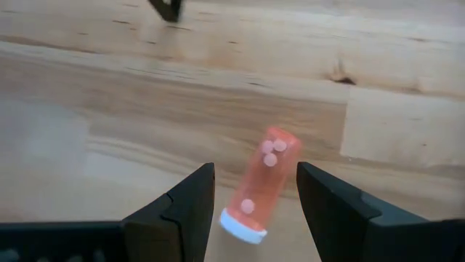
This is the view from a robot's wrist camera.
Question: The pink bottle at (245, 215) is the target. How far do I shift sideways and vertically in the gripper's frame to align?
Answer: Left: 0.5 cm / down: 4.6 cm

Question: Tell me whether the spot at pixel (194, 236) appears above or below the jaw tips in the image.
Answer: Below

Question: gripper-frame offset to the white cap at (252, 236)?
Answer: Left: 0.1 cm / down: 5.2 cm / forward: 1.4 cm

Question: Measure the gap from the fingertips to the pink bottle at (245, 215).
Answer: Around 5.3 cm

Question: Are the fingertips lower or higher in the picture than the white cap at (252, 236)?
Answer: Higher

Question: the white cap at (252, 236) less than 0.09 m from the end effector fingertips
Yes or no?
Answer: Yes

